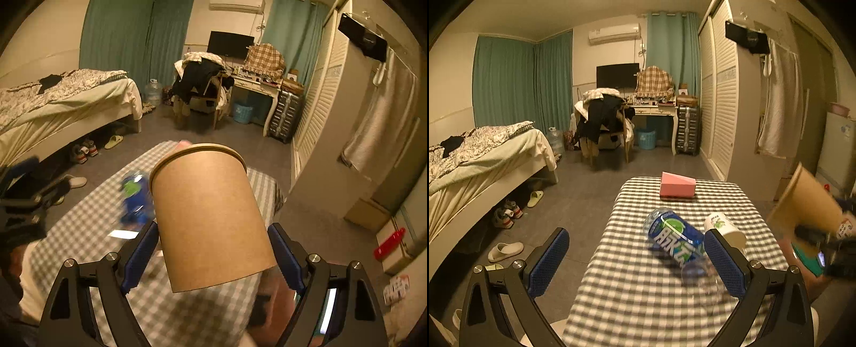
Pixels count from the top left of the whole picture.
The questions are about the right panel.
Is the pink box at pixel [677, 186] more than 3 cm in width?
Options: Yes | No
Yes

Depth reading at the table at pixel [632, 299]?
Options: 19.6 cm | 42.2 cm
19.6 cm

What distance is the pink box at pixel [677, 186] from the camera at?
Options: 21.3 cm | 41.7 cm
41.7 cm

